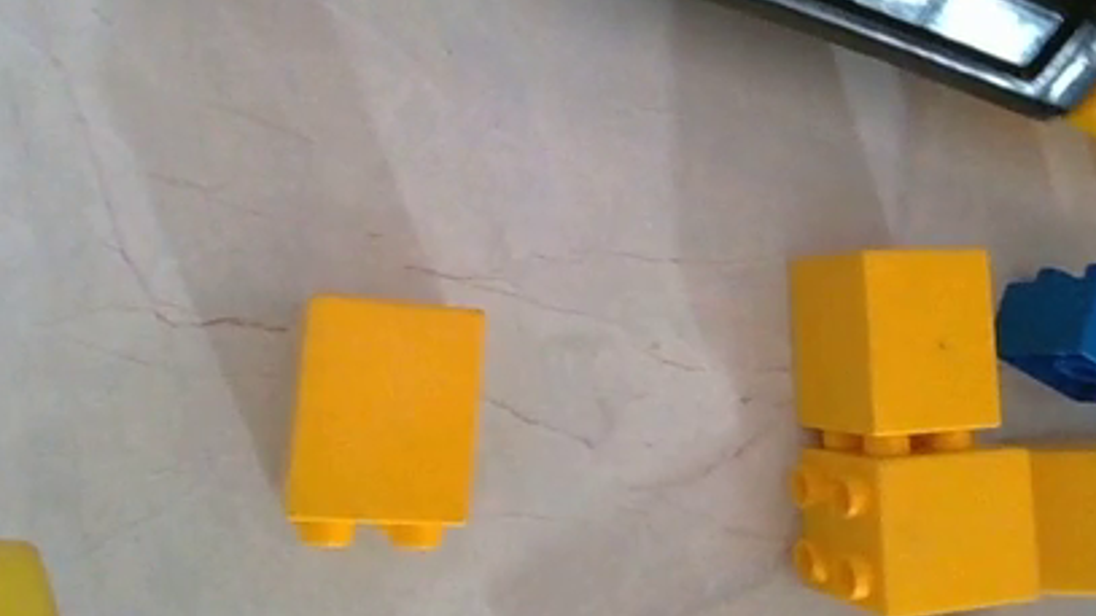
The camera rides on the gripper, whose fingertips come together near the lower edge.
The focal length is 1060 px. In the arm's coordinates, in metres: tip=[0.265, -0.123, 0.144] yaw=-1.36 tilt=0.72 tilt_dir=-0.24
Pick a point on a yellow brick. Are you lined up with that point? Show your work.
Yellow brick: pixel (386, 420)
Spot straight below the gripper: (381, 494)
Offset right in the picture ≈ 0.001 m
Offset up in the picture ≈ 0.013 m
Picture right, in the arm's axes = (cos(yaw), sin(yaw)) = (cos(-1.36), sin(-1.36)) = (0.209, -0.978)
Picture up, in the arm's axes = (-sin(yaw), cos(yaw)) = (0.978, 0.209)
Move = offset right × picture right + offset up × picture up = 0.001 × (0.209, -0.978) + 0.013 × (0.978, 0.209) = (0.013, 0.002) m
Goal = tip + move = (0.265, -0.123) + (0.013, 0.002) = (0.278, -0.121) m
Distance to move = √(0.013² + 0.002²) = 0.013 m
Lined up (within 0.02 m)? 0.013 < 0.02, so yes
